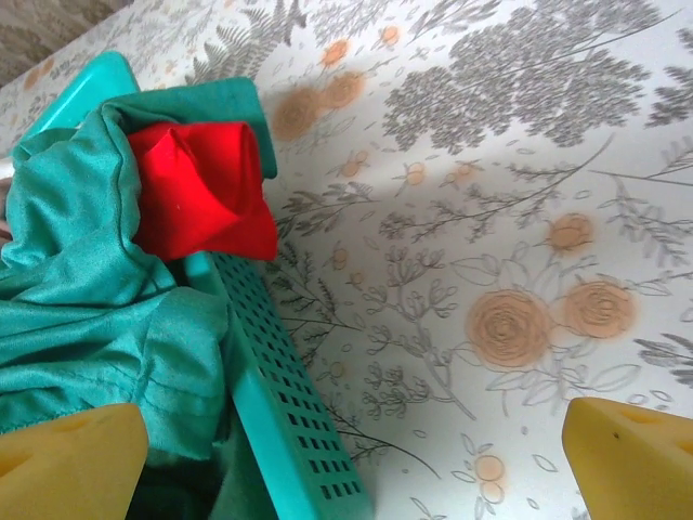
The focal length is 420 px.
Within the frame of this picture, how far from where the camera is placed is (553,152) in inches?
8.70

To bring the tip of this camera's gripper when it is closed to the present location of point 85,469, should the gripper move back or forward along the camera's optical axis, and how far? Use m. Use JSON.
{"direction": "back", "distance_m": 0.019}

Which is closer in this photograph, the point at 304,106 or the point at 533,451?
the point at 533,451

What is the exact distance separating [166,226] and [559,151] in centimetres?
19.4

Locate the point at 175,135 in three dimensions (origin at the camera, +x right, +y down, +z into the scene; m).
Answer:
(-0.068, -0.048, 0.164)

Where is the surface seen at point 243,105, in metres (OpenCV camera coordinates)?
(-0.054, -0.078, 0.213)

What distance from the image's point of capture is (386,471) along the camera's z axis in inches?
8.44

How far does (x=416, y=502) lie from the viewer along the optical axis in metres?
0.203

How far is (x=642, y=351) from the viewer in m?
0.178

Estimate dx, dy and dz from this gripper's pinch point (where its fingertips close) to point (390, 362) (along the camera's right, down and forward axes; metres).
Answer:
(0.021, 0.020, 0.137)

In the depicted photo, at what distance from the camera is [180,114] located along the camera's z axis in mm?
193

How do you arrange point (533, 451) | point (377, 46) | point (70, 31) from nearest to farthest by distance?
1. point (533, 451)
2. point (377, 46)
3. point (70, 31)

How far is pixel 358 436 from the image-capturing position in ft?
0.743

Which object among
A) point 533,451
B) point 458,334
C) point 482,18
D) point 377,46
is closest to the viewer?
point 533,451

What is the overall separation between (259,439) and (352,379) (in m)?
0.103

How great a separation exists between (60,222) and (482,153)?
0.683 ft

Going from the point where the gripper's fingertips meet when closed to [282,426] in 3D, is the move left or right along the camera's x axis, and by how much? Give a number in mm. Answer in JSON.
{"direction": "left", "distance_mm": 24}

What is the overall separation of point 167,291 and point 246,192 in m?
0.050

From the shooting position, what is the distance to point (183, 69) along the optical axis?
0.419 meters

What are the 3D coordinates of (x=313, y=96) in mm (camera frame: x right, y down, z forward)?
(-27, -123, 319)

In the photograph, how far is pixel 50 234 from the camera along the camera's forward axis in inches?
6.38

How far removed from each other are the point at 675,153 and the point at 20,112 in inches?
29.83

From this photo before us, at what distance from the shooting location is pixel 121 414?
85 millimetres

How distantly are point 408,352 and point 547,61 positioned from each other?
181 millimetres

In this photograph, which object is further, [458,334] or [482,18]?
[482,18]

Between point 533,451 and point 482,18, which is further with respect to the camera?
point 482,18

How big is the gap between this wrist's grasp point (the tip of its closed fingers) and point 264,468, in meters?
0.062
